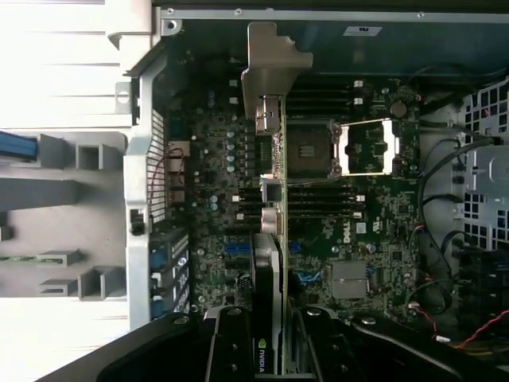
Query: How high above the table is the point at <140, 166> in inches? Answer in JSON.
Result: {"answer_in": 6.5}
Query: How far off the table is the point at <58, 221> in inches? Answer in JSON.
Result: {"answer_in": 0.0}
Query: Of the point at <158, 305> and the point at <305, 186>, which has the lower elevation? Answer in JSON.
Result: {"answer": "point at <305, 186>"}
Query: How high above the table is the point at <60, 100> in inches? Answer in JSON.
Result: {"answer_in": 0.0}
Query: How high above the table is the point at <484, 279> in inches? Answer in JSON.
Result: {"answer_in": 3.3}
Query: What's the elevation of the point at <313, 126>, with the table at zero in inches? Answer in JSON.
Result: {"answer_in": 0.6}
